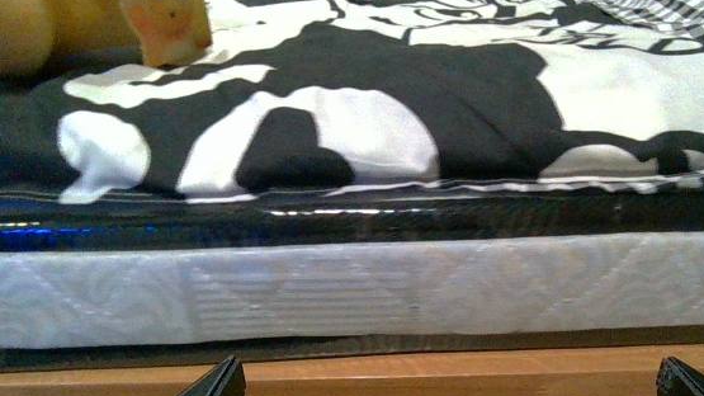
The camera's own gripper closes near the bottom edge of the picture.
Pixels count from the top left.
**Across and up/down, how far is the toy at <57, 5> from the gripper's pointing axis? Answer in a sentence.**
The gripper should go 213 millimeters to the left and 53 millimeters up.

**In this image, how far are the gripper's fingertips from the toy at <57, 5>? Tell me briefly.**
Looks like 334 millimeters.

